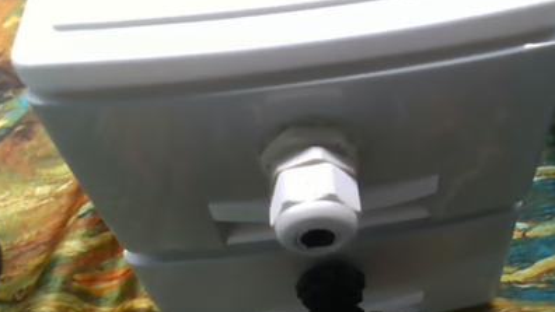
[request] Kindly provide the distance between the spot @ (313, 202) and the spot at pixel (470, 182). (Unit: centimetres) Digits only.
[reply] 8
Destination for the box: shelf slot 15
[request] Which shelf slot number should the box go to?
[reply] Slot 15
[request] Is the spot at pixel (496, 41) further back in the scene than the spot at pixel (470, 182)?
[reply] No
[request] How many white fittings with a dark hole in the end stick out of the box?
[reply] One
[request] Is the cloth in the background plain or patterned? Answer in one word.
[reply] Patterned
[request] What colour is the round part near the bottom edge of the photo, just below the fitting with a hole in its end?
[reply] Black
